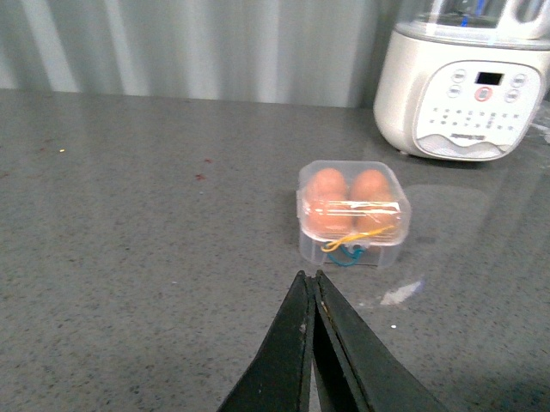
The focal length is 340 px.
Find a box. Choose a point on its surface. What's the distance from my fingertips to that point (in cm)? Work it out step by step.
Where the fingertips would meet: pixel (304, 283), depth ≈ 10.2 cm
Box: pixel (354, 206), depth ≈ 30.0 cm
Forward = object depth − fingertip depth = 30.0 − 10.2 = 19.8 cm
Right of the fingertips ≈ 6.1 cm
Down from the fingertips ≈ -2.6 cm
Straight-line distance = √(forward² + right² + down²) = √(19.8² + 6.1² + (-2.6)²) = 20.9 cm
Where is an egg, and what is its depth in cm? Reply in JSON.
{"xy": [327, 182], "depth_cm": 33.6}
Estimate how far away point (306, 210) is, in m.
0.313
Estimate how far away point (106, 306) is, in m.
0.271
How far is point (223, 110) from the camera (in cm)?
68.2
